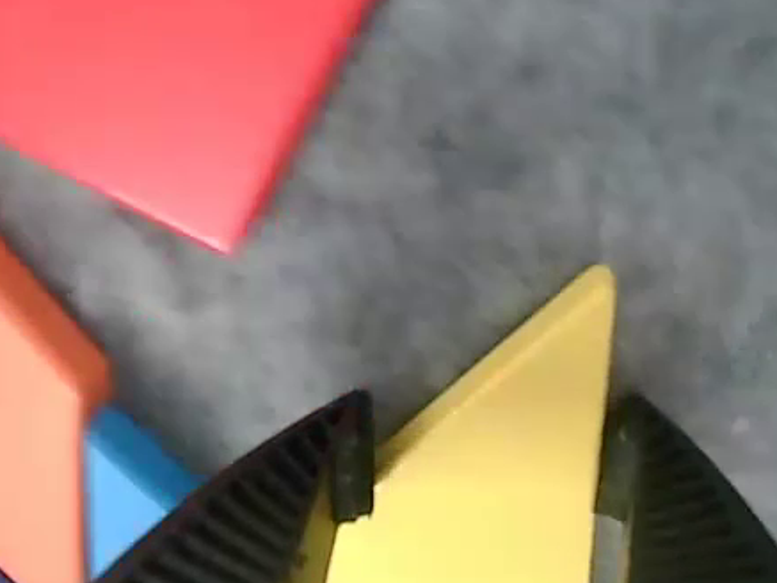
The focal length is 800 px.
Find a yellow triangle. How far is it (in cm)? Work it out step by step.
Location: (463, 578)
Endpoints: (379, 479), (595, 498)
Span in pixels = sqrt((595 - 379)^2 + (498 - 479)^2) = 217 px
Real span ≈ 3.1 cm
Distance from the camera = focal length * real span / span in pixels = 800 * 3.1 / 217 = 11.4 cm
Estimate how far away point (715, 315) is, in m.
0.112
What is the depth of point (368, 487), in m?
0.113
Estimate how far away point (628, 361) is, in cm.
11.5
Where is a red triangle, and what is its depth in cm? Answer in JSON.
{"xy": [143, 25], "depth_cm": 9.1}
